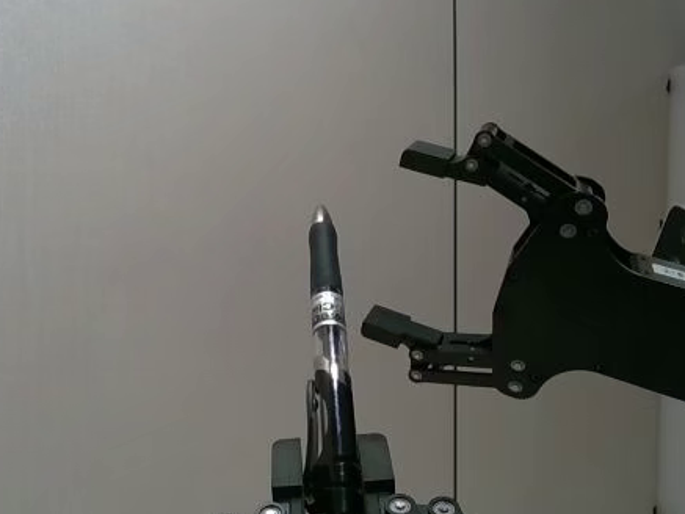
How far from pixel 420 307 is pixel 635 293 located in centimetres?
31.5

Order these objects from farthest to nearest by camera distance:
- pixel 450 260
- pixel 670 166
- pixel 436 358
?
pixel 670 166 → pixel 450 260 → pixel 436 358

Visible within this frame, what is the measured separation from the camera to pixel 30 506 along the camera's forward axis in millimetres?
324

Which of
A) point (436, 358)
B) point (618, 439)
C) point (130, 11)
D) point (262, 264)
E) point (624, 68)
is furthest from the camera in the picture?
point (624, 68)

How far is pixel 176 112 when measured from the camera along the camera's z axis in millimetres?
397

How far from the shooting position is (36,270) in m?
0.333

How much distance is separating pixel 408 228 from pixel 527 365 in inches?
11.42

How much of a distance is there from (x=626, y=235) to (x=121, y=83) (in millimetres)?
694

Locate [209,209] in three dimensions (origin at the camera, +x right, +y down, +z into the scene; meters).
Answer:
(-0.090, -0.032, 0.410)

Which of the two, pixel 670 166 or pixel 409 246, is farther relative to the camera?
pixel 670 166

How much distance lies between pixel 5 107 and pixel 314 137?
0.221 meters

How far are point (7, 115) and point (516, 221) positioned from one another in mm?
496

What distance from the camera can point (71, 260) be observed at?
1.138 feet

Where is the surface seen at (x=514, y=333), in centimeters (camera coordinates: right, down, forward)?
(7.0, 3.1, 25.8)

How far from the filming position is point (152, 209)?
382 mm

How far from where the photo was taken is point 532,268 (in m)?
0.246

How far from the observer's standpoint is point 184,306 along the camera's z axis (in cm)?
39.3

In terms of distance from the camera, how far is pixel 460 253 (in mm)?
591

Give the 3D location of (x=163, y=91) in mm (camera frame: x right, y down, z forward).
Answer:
(-116, -107, 392)

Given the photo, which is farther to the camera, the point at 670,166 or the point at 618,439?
the point at 670,166

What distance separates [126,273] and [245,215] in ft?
0.315

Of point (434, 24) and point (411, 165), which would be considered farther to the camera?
point (434, 24)

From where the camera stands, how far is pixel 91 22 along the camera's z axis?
14.23 inches
